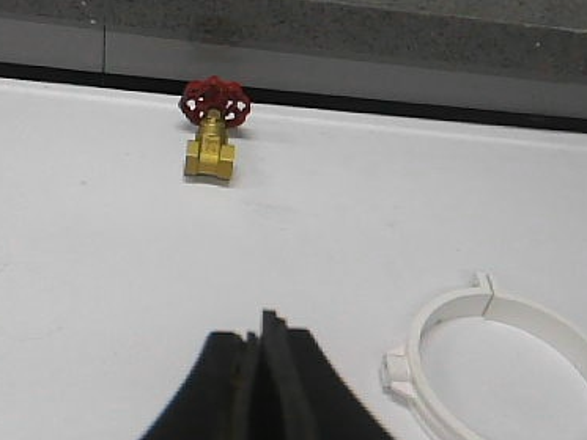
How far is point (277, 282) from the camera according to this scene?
0.481 meters

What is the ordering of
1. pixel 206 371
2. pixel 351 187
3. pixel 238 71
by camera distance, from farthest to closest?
pixel 238 71 > pixel 351 187 > pixel 206 371

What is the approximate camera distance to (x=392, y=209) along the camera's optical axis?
1.807ft

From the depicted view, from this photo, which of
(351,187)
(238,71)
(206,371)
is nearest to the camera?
(206,371)

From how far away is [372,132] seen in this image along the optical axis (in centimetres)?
61.6

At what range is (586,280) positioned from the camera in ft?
1.738

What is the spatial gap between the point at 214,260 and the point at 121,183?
0.092 metres

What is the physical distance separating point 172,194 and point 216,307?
0.103 m

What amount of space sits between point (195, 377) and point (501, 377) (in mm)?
380

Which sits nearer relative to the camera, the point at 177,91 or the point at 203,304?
the point at 203,304

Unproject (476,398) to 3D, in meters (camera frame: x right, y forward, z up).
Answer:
(0.102, 0.441, -0.100)

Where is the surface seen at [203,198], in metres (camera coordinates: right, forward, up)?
(-0.061, 0.525, 0.015)

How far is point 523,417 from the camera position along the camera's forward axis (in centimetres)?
43.7

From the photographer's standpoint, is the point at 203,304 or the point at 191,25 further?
the point at 191,25

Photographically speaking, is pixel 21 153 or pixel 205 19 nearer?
pixel 21 153

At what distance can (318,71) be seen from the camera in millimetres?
609

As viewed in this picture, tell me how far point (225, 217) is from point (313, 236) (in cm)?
6.0

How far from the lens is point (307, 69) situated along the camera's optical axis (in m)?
0.607

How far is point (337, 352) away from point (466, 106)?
0.933 feet

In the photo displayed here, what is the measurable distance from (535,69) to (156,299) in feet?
1.164

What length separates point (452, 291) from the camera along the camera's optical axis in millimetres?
474

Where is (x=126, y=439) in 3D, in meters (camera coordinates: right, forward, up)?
(-0.083, 0.382, -0.109)

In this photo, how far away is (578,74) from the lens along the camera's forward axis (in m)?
0.619
